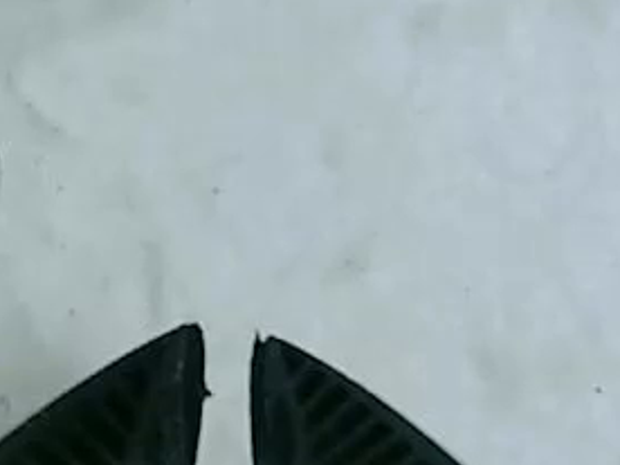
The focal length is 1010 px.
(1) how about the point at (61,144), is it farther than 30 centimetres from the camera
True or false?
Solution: false
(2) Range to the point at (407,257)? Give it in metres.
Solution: roughly 0.192 metres
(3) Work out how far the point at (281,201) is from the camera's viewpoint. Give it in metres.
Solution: roughly 0.195 metres
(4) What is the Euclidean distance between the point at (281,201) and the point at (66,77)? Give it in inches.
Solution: roughly 2.0 inches
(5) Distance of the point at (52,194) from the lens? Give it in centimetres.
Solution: roughly 19.1 centimetres
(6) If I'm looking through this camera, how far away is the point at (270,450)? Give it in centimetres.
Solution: roughly 12.4 centimetres
